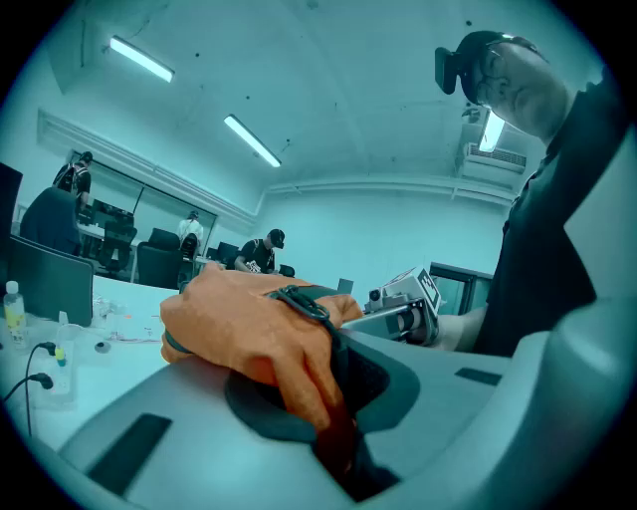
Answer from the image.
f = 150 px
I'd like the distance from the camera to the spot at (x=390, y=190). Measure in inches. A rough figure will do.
90

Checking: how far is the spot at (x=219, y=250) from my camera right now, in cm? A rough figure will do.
304

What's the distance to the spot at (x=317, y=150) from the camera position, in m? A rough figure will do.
2.43

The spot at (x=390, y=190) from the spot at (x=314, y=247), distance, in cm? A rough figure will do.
165

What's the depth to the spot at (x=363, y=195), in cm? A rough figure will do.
247

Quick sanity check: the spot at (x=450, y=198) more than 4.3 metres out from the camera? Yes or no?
No.

